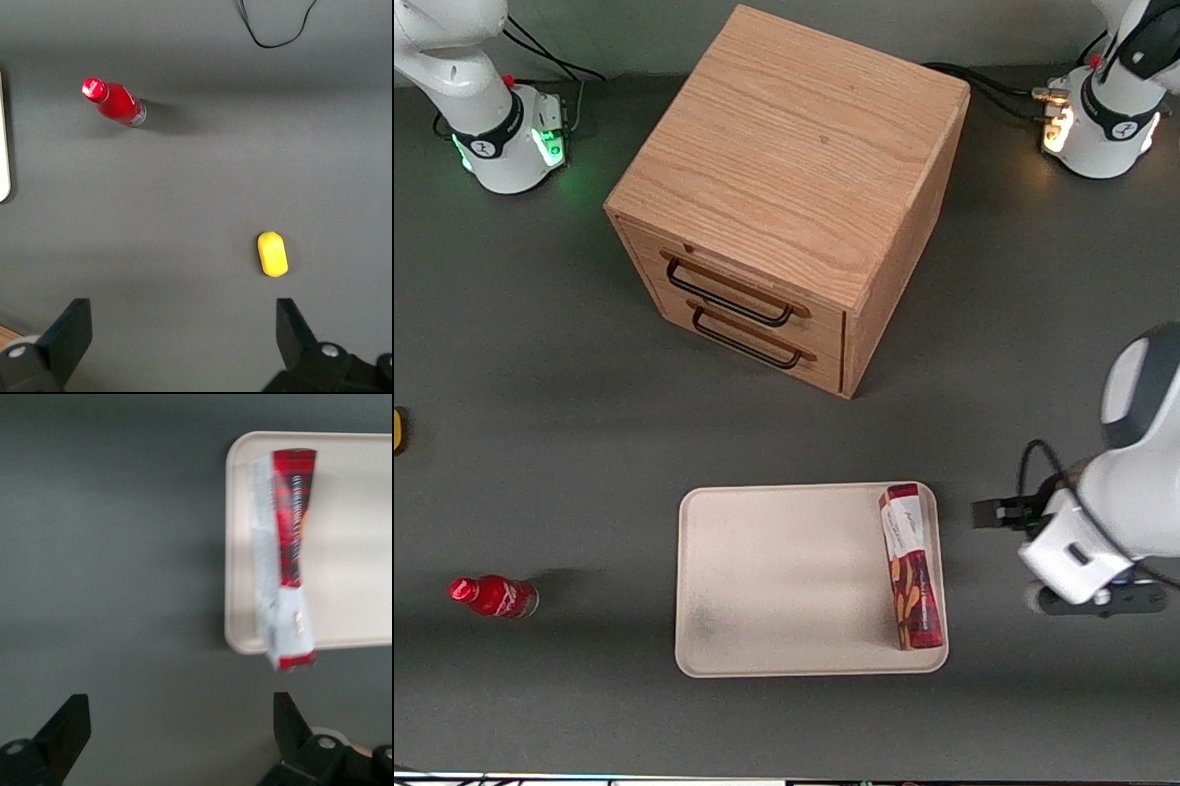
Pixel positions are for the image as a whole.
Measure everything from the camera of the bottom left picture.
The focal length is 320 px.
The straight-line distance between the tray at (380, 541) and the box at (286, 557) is 200 millimeters.
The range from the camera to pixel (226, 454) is 355 millimeters.
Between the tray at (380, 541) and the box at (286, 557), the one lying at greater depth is the tray.
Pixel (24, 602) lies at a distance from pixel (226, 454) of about 289 millimeters.
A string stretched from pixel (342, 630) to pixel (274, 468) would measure 261 millimeters.
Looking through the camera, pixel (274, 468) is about 262 millimeters away.
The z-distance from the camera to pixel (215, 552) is 383 millimeters.
